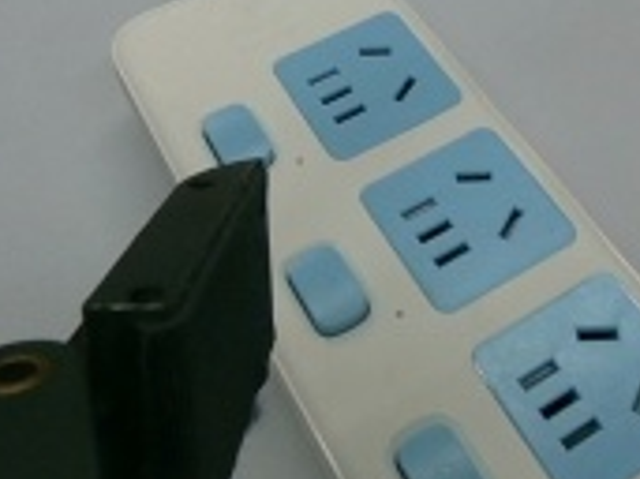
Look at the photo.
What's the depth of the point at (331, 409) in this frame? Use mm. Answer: 153
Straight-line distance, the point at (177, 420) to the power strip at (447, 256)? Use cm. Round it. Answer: 10
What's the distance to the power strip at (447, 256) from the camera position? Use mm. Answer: 164
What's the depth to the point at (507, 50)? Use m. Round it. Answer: 0.23
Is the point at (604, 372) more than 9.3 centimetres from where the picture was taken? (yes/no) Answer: Yes.
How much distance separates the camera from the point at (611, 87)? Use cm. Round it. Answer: 22
